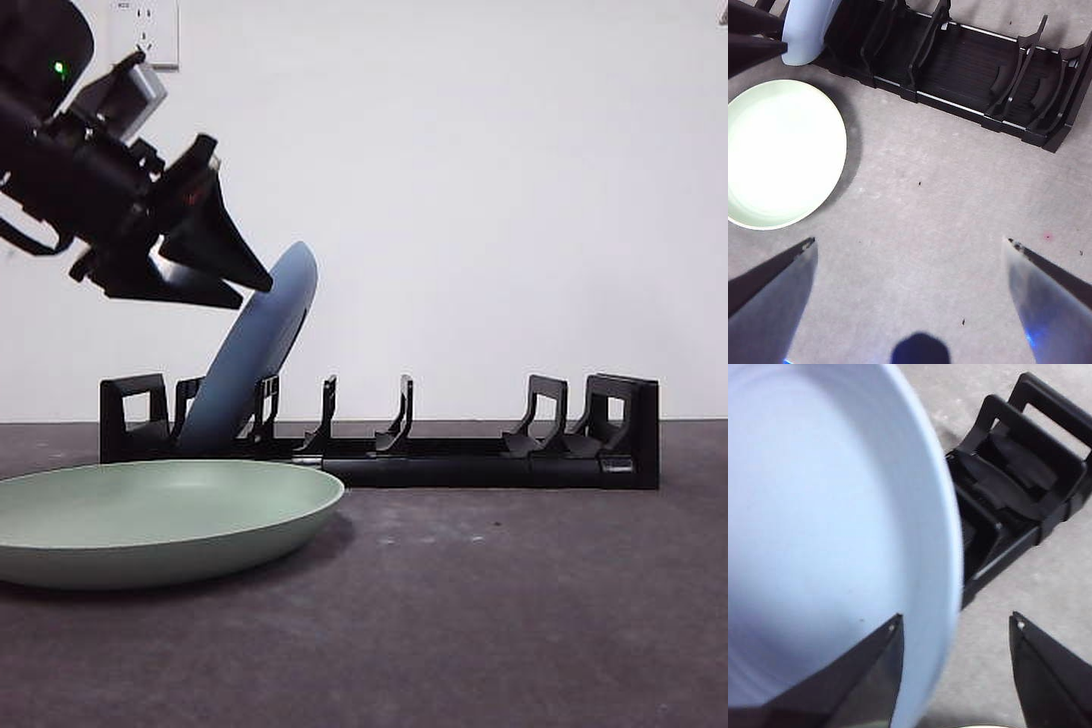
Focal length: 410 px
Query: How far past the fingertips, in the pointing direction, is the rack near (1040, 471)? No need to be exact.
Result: ~253 mm.
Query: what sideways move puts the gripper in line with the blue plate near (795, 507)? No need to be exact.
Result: 75 mm left.
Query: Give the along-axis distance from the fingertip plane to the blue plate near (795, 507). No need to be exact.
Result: ~72 mm.
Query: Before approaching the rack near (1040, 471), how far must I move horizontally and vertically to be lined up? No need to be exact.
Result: 75 mm right, 4 mm up.
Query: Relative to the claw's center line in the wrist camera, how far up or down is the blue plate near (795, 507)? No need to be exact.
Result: 20 mm up.
